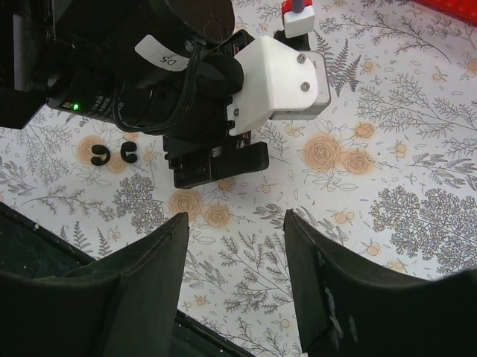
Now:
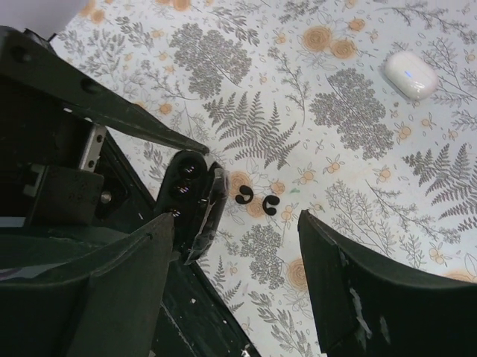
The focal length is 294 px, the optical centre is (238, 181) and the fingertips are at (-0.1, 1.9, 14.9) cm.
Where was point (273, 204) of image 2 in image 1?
[132, 150]
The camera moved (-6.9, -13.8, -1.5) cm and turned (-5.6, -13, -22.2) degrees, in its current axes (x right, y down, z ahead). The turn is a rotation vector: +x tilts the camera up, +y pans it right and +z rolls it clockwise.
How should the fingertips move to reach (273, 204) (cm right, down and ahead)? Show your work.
Same point in image 1: (132, 150)
Lens distortion: small
Without the rotation = (132, 150) rotated by (5.6, 13, 22.2) degrees = (224, 99)
Shift in y = 99 - 204 = -105 px
Pixels from centre = 99 - 181 = -82 px
Depth = (focal length * move down - pixels from centre * move ahead) / shift = (294 * (-13.8) - (-82) * (-1.5)) / (-105) = (-4057.2 - 123) / (-105) = -4180.2 / (-105) = 39.8 cm
Right of the camera = (x - centre x) * depth / focal length = (273 - 238) * 39.8 / 294 = 4.7 cm
Down from the camera = (y - centre y) * depth / focal length = (204 - 181) * 39.8 / 294 = 3.1 cm
From the fingertips = (right, down, depth) - fingertips = (4.7, 3.1, 39.8) - (-0.1, 1.9, 14.9) = (4.8, 1.2, 24.9) cm
Between the fingers? no
